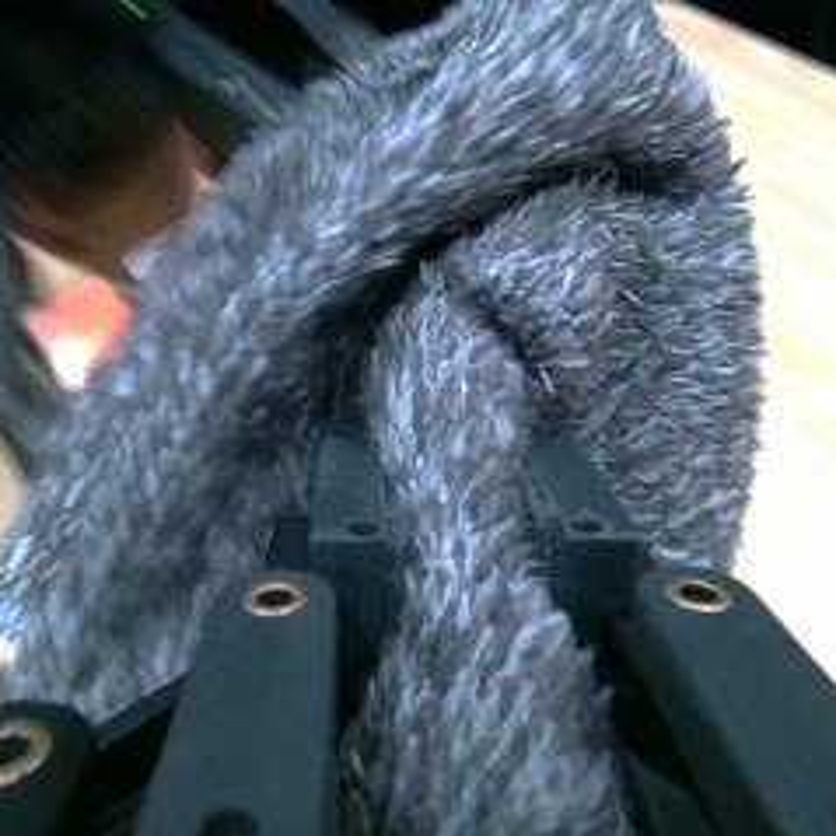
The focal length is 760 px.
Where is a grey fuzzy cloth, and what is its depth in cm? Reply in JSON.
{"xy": [477, 351], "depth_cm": 8.8}
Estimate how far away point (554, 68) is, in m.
0.086
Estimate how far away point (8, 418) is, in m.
0.123
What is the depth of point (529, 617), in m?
0.073
